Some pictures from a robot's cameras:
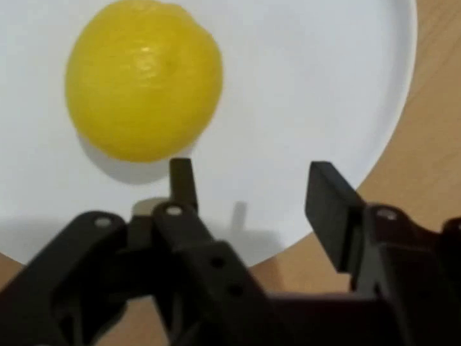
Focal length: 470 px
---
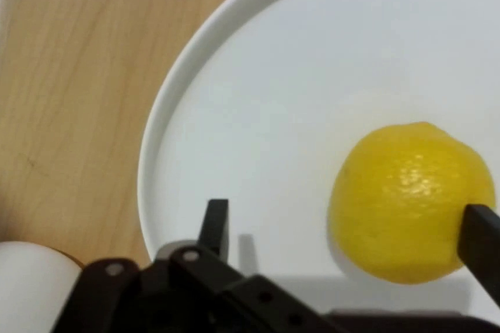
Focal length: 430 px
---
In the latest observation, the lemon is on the right.
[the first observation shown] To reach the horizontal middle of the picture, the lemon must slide right.
